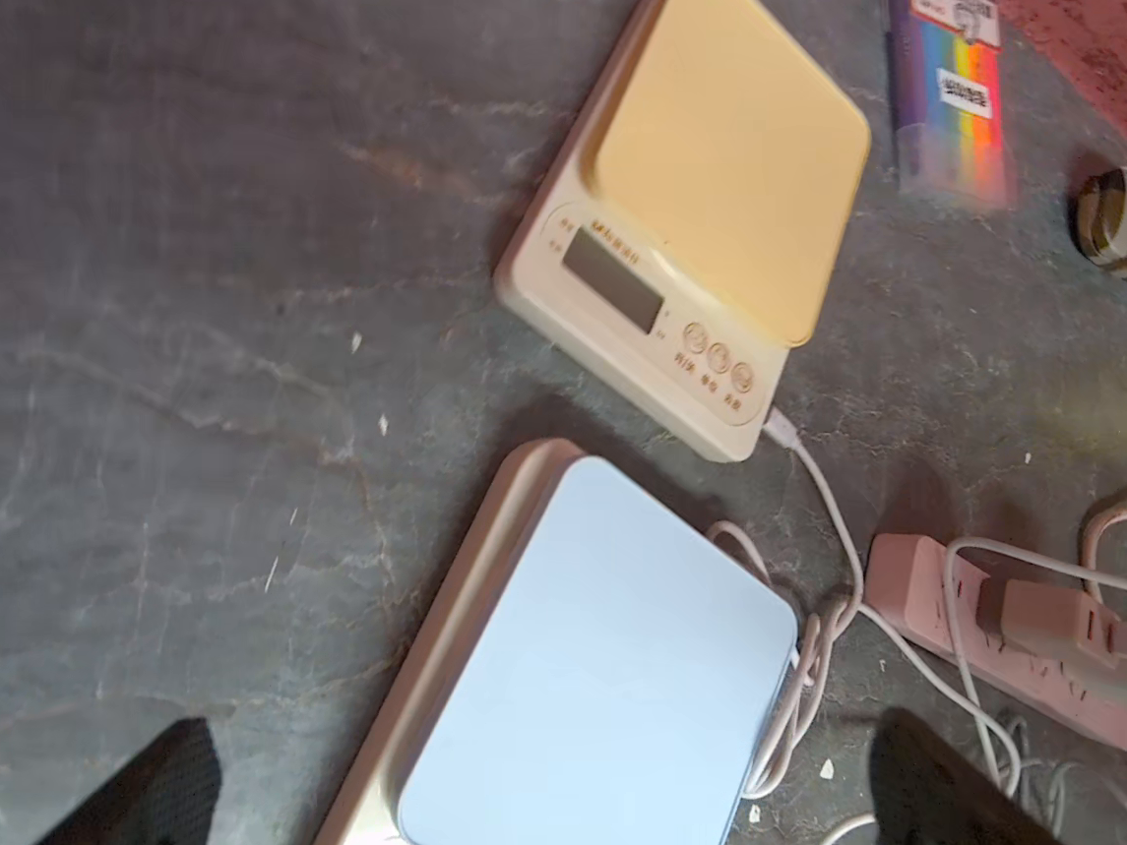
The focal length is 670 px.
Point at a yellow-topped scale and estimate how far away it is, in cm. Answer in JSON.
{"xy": [720, 195], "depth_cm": 27.7}
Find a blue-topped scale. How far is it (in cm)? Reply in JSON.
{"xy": [587, 704], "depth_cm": 22.6}
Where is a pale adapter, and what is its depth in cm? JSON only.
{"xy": [1056, 612], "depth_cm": 31.3}
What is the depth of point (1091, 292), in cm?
48.5
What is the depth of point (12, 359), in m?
0.190
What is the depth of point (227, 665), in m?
0.206
